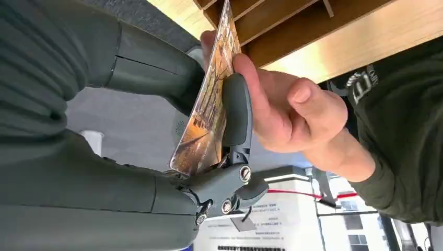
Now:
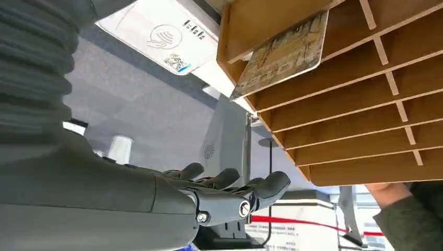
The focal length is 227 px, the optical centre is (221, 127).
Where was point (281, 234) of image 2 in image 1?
[264, 211]
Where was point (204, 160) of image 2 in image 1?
[177, 137]
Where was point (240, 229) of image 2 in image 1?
hidden
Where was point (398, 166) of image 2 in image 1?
[316, 29]
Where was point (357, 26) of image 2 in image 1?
out of view
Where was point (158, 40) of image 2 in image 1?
out of view
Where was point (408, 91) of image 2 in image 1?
out of view
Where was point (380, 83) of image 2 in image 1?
out of view
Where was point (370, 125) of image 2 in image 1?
out of view
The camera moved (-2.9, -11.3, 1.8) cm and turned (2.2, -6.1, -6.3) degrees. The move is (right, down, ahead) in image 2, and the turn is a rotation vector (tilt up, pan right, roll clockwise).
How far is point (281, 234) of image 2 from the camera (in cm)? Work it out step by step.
In image 1: (264, 211)
Lens distortion: small
Corrected for the turn = (264, 211) rotated by (-2.2, 6.1, 6.3) degrees = (280, 229)
Shift in y = 229 - 234 = -5 px, too small to triangulate
Depth ≈ 518.6 cm
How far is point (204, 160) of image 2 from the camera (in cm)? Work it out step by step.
In image 1: (177, 137)
Lens distortion: small
Corrected for the turn = (177, 137) rotated by (-2.2, 6.1, 6.3) degrees = (200, 142)
Shift in y = 142 - 160 = -18 px
Pixels from centre = 142 - 127 = 15 px
Depth = (focal length * move down - pixels from centre * move ahead) / shift = (227 * (-11.3) - 15 * 1.8) / (-18) = (-2565.1 - 27) / (-18) = -2592.1 / (-18) = 144.0 cm
